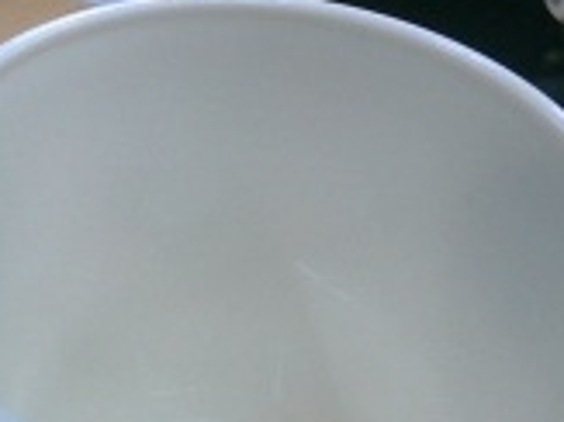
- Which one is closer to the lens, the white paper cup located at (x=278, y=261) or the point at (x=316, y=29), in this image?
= point at (x=316, y=29)
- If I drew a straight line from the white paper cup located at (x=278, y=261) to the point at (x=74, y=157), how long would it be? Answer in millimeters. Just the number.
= 39
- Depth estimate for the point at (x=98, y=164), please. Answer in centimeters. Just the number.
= 9.9
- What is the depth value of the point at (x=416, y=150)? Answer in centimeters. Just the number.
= 10.0
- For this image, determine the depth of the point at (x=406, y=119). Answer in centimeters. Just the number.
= 9.9
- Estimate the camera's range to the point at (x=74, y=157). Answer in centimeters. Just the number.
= 9.6
